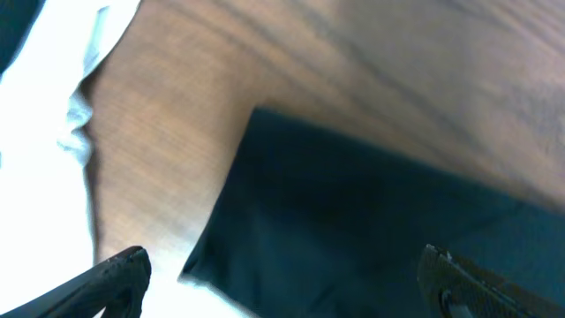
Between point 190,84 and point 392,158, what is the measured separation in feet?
0.408

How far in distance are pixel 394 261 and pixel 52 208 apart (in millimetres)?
187

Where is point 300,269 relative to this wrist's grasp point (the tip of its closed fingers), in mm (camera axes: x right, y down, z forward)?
(10, 27, 64)

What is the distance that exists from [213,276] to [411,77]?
161mm

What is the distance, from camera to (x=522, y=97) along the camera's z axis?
0.168 meters

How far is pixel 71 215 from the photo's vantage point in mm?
151

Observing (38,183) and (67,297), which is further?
(38,183)

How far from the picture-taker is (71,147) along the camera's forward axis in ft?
0.499

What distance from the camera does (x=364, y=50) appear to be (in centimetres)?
16.9

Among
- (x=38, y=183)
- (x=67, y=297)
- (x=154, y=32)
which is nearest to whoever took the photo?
(x=67, y=297)

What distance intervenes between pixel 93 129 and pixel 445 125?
204 mm

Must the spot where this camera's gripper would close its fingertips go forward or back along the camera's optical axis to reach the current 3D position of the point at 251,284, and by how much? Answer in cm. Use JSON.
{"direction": "forward", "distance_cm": 6.3}

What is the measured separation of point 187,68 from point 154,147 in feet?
0.162

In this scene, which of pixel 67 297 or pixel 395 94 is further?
pixel 395 94

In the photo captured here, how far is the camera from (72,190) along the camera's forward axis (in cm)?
15.1

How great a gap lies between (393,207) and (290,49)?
10.9 centimetres

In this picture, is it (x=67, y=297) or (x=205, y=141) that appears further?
(x=205, y=141)

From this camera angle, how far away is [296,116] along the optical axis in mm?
166

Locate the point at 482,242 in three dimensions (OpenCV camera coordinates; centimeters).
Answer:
(11.2, 4.7, 16.0)

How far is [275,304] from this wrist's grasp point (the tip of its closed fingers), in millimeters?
77

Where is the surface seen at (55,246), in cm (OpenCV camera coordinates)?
(-12.2, 4.6, 15.0)

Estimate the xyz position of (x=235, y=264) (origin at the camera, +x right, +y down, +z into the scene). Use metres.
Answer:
(-0.027, 0.058, 0.159)

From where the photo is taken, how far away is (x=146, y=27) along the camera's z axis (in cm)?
16.9

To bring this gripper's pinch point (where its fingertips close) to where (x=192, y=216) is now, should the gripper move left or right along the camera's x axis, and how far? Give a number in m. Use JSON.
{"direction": "left", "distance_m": 0.051}

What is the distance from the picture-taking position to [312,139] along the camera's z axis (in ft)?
0.540

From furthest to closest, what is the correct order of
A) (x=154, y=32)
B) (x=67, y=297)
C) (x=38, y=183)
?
(x=154, y=32), (x=38, y=183), (x=67, y=297)

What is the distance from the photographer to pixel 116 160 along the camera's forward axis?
0.534 ft
